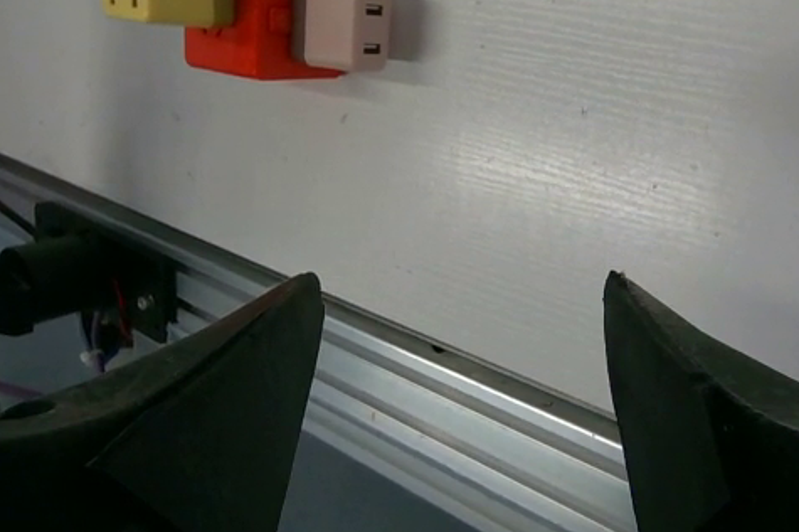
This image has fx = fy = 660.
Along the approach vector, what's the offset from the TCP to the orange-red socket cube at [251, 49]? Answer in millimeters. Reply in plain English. Along where the gripper points, the separation between its tips and the orange-red socket cube at [251, 49] is 178 mm.
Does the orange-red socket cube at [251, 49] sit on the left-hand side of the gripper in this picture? Yes
